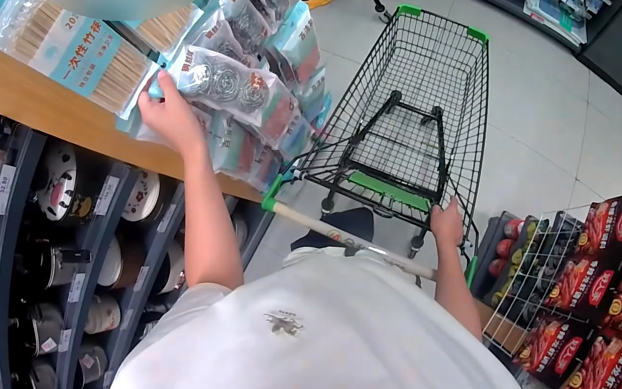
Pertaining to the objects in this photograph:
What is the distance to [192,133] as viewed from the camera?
401mm

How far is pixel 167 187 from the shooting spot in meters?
0.79

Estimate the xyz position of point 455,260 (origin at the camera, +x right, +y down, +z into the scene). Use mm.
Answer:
(298, 142, 562)

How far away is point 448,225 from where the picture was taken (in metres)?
0.62

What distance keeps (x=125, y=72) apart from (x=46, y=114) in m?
0.17

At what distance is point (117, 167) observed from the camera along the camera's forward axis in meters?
0.58

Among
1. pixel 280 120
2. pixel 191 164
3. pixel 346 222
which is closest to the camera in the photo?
pixel 191 164

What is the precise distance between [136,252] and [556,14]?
2700 mm

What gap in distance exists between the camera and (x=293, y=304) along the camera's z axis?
29.6cm

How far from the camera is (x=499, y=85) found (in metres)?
1.42

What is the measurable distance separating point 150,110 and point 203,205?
0.16m

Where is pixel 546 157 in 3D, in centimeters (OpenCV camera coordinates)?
(139.3, -18.0, 136.5)

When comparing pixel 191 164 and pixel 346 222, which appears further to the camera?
pixel 346 222

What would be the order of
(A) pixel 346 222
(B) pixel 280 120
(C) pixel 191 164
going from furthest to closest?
(A) pixel 346 222 → (B) pixel 280 120 → (C) pixel 191 164

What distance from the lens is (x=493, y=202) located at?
141.8 centimetres

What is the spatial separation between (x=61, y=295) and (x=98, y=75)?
0.77 metres

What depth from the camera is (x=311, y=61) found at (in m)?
0.81

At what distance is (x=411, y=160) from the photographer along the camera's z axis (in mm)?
1162

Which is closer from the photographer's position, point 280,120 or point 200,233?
point 200,233

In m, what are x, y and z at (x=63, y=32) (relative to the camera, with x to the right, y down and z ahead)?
(-0.275, -0.170, 0.209)

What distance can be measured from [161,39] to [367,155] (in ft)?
3.15

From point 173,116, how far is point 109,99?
0.324ft
